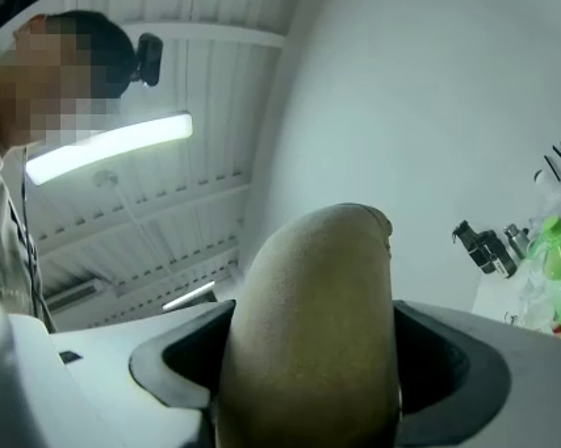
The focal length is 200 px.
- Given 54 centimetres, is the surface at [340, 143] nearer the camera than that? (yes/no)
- No.
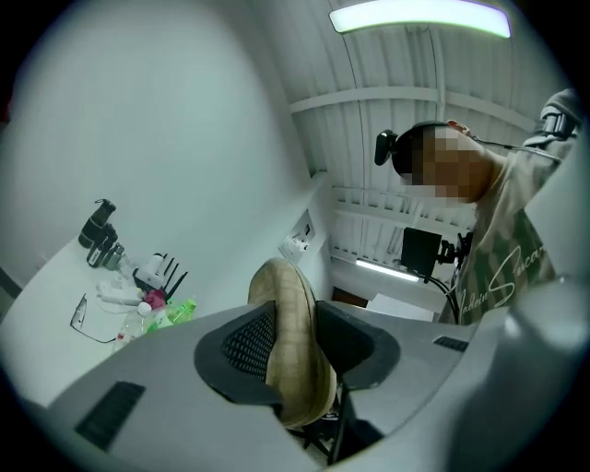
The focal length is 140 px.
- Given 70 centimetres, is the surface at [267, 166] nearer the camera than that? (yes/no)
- No.
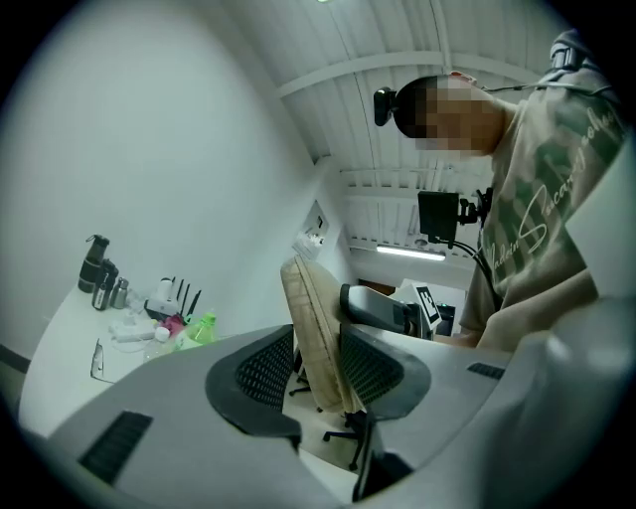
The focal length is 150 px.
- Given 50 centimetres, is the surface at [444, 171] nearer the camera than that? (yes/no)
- No.
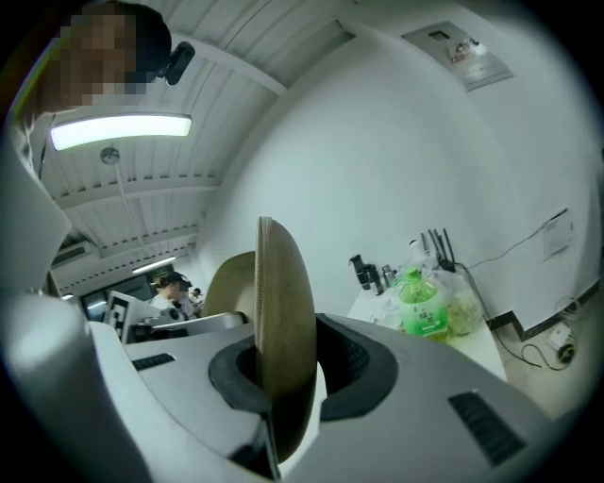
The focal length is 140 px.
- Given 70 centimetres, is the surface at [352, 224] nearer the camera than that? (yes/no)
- No.
